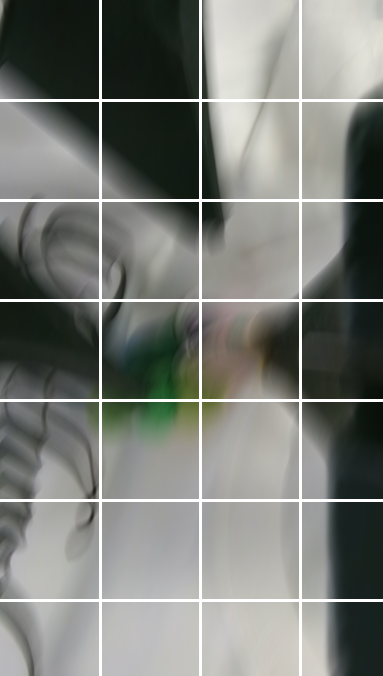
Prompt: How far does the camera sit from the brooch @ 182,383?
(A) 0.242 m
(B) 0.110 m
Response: B

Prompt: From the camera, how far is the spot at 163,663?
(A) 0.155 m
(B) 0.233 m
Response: A

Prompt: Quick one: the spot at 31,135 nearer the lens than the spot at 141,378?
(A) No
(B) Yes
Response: A

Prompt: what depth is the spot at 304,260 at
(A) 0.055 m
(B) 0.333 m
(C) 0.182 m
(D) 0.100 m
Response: C

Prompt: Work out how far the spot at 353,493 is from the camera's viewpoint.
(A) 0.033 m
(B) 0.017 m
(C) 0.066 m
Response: A

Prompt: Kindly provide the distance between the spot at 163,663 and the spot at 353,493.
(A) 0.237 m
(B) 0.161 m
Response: B

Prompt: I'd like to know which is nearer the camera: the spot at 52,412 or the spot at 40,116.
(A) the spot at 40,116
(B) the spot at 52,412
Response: B

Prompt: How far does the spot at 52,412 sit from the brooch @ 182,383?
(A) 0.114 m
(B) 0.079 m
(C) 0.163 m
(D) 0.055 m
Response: D

